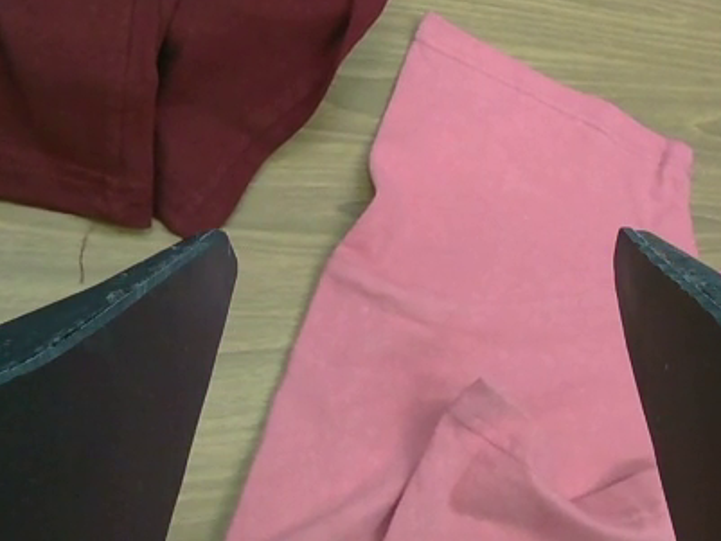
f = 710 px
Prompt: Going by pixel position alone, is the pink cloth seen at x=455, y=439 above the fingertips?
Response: no

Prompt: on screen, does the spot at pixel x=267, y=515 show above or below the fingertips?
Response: below

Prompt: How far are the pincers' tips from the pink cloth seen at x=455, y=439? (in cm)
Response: 19.5 centimetres

